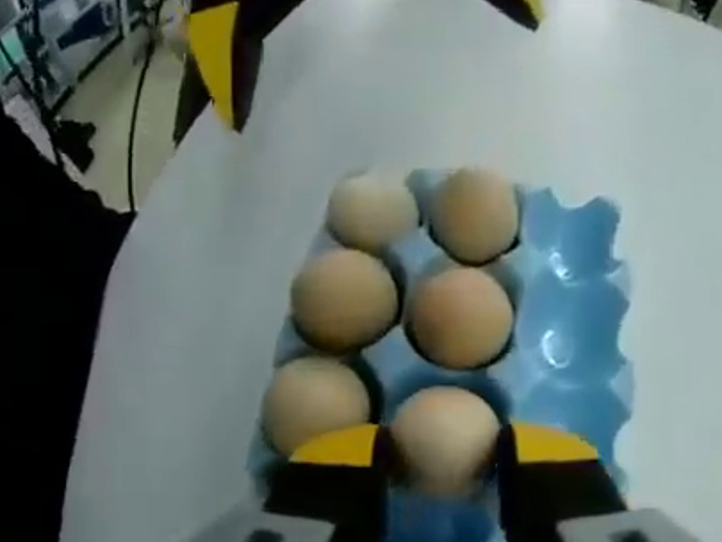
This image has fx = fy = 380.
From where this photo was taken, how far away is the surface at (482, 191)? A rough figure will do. It's 6 inches away.
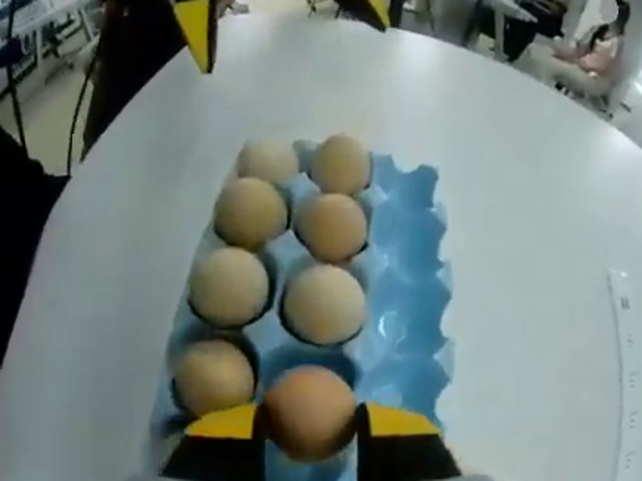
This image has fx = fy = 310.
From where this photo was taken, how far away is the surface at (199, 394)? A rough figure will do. It's 4 inches away.
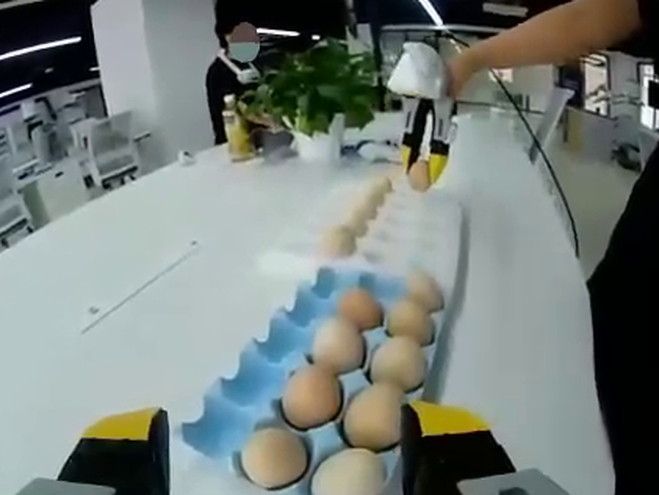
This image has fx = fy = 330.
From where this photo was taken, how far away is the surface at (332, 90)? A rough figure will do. It's 28 inches away.
